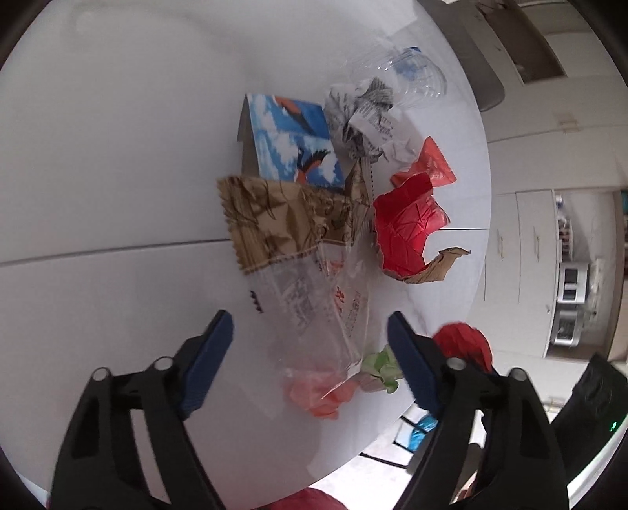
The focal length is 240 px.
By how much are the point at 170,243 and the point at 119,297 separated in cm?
4.1

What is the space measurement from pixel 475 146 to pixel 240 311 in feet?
1.66

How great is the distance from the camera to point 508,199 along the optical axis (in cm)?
124.7

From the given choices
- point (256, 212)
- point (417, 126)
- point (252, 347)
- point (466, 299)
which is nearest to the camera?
point (256, 212)

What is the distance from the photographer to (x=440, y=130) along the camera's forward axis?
0.893 ft

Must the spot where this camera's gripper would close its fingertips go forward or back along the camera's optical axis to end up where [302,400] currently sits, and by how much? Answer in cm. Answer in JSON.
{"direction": "forward", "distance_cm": 2.2}

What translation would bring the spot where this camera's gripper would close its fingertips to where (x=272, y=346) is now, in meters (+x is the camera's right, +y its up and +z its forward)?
(-0.022, -0.022, 0.014)

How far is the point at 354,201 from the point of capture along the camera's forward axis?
0.380 feet

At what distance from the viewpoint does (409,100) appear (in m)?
0.23

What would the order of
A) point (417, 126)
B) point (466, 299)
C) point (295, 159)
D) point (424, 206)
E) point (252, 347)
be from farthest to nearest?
1. point (466, 299)
2. point (417, 126)
3. point (424, 206)
4. point (252, 347)
5. point (295, 159)

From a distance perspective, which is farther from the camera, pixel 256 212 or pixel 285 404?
pixel 285 404

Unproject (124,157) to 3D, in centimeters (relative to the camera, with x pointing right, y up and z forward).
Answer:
(-10.0, 5.4, 9.5)

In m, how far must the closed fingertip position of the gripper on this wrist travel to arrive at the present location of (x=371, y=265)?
0.08

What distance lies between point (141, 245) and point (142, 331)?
0.151ft

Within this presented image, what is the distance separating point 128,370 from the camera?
0.10m

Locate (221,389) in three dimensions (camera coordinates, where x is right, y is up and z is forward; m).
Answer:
(-0.053, -0.082, 0.125)

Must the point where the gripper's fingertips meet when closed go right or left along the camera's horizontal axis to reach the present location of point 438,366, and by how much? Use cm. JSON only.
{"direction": "right", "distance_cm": 4.7}

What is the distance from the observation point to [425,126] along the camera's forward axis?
248mm

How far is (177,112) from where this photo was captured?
4.29 inches

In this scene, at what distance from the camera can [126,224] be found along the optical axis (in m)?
0.10

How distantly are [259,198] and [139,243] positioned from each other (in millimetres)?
74

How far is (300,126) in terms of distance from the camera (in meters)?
0.12

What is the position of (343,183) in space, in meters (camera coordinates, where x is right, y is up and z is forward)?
(0.019, 0.040, 0.128)

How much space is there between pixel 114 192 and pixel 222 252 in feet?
0.24

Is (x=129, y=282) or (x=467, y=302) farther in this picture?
(x=467, y=302)

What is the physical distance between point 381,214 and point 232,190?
123mm

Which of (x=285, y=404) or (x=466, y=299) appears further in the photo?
(x=466, y=299)
